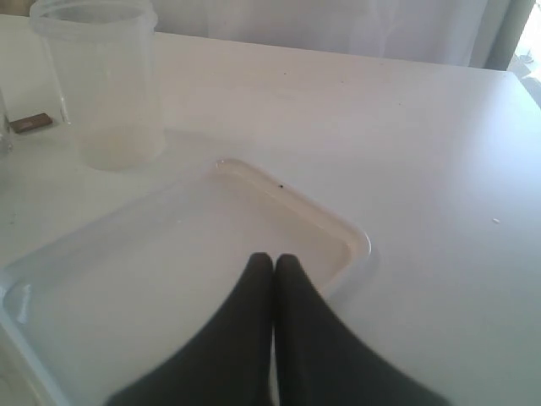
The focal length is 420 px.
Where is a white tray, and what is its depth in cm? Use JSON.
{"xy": [102, 304], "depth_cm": 26.6}
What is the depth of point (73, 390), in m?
0.22
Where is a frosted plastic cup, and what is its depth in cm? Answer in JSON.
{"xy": [96, 40], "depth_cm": 29.9}
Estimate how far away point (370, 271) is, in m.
0.30
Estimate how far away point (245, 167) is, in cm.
38.9
